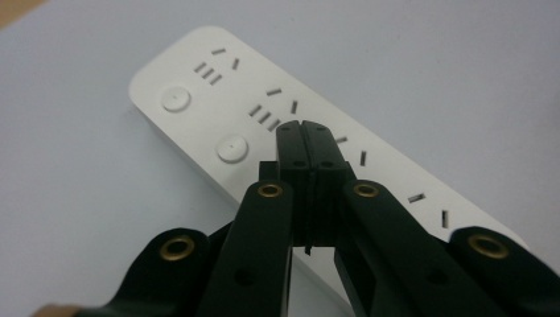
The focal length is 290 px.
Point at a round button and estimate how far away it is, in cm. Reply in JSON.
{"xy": [231, 148], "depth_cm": 13.5}
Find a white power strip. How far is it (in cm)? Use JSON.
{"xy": [213, 93], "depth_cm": 14.9}
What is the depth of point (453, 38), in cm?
19.7
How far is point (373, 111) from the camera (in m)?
0.18
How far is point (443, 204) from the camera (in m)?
0.12
